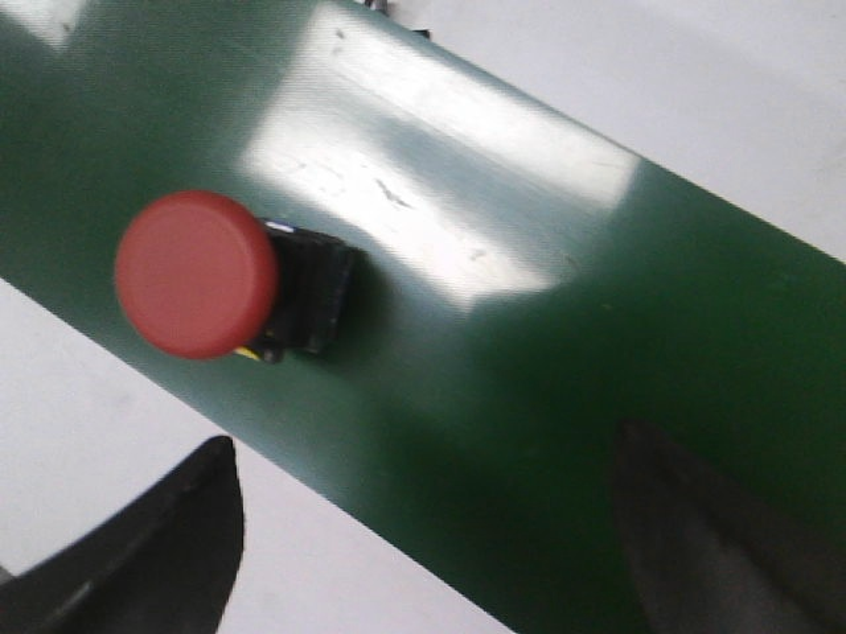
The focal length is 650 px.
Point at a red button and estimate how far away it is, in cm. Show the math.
Position in the image: (194, 267)
Edge pixels: (154, 203), (238, 345)
Apparent size = √((238 − 154)² + (345 − 203)²) = 165 px
Actual size ≈ 3.7 cm
Depth = focal length × actual size / apparent size = 650 × 3.7 / 165 = 14.6 cm
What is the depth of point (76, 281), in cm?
23.3
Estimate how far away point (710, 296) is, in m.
0.198
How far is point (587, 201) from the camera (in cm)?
20.4
